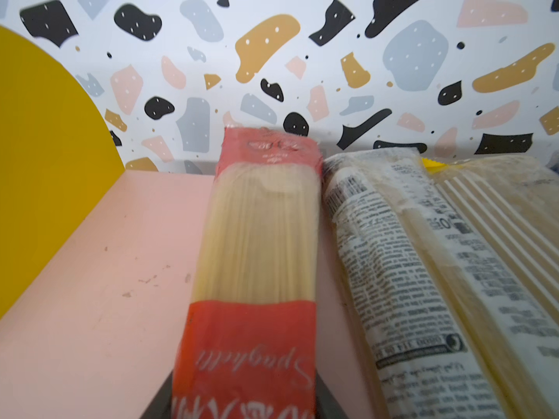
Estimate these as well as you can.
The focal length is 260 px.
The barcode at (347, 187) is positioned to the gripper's right.
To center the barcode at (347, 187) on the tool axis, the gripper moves 0.072 m right and 0.033 m up.
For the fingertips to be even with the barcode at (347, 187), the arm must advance 0.105 m.
